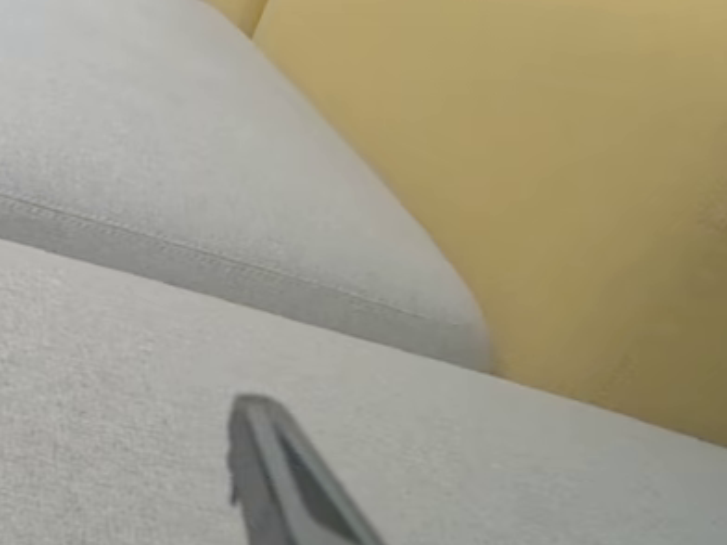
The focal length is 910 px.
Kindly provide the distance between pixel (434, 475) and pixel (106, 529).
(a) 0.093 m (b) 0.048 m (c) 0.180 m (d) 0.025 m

(c) 0.180 m

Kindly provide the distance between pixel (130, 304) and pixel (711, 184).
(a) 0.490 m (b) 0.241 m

(a) 0.490 m

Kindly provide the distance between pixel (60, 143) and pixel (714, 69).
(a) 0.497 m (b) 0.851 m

(a) 0.497 m

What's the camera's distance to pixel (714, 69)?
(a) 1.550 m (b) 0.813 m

(b) 0.813 m

